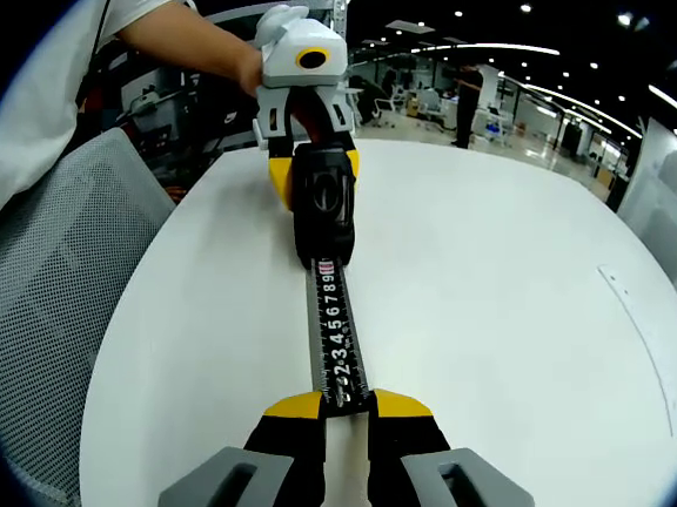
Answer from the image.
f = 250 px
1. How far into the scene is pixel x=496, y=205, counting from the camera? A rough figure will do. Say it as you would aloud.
thirty-one centimetres
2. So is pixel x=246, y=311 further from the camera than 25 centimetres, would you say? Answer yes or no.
no
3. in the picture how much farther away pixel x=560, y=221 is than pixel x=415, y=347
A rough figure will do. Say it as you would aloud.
fourteen centimetres
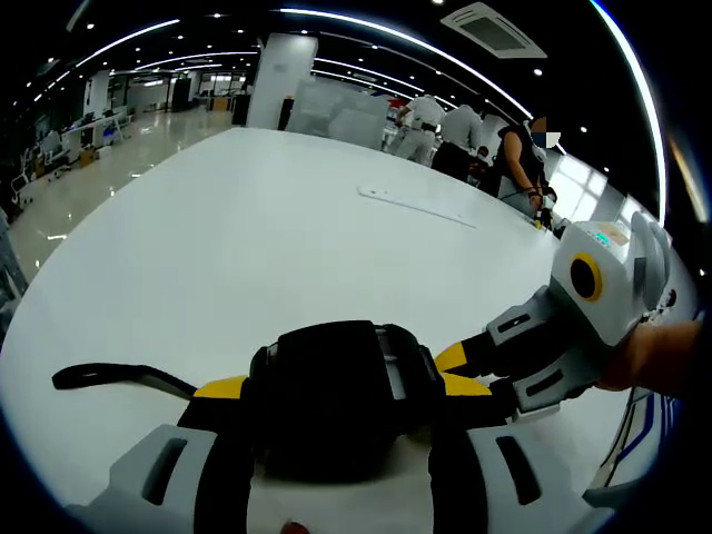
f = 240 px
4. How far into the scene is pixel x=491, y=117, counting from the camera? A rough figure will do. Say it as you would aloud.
four hundred thirty-seven centimetres
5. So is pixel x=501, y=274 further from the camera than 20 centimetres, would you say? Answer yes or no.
yes
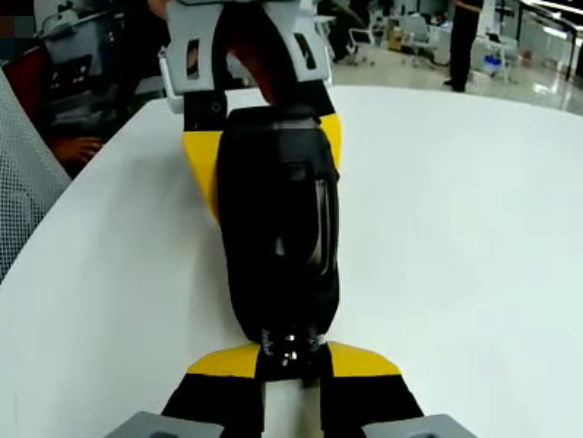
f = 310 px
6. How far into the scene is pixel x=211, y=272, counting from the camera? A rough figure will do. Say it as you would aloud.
eighteen centimetres
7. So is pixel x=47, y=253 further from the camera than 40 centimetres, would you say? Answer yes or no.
no
